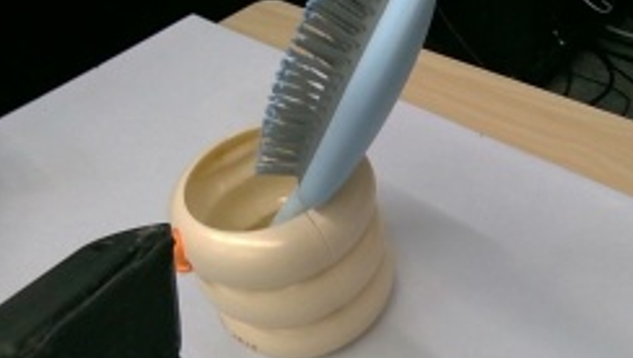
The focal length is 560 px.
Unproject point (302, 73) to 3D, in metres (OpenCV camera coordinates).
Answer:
(-0.004, -0.037, 0.204)

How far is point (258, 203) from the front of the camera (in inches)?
12.61

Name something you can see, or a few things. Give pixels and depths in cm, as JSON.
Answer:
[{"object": "cream holder", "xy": [281, 265], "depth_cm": 25.1}]

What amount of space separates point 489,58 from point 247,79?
43.46 inches

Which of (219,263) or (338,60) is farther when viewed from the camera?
(219,263)

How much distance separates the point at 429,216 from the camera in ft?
1.191

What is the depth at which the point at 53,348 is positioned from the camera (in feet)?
0.210

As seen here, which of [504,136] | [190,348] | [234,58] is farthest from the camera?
[234,58]

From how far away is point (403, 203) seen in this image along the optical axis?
0.378m

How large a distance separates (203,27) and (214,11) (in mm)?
759

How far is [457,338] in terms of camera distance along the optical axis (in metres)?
0.294

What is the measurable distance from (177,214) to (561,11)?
143.5 cm

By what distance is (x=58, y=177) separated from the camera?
19.49 inches

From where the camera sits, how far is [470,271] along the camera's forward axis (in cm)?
32.4

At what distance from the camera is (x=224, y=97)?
53.2cm

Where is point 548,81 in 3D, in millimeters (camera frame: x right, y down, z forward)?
(643, -271, 1497)

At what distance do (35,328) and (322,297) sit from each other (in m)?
0.214

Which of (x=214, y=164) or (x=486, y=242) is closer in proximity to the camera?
(x=214, y=164)
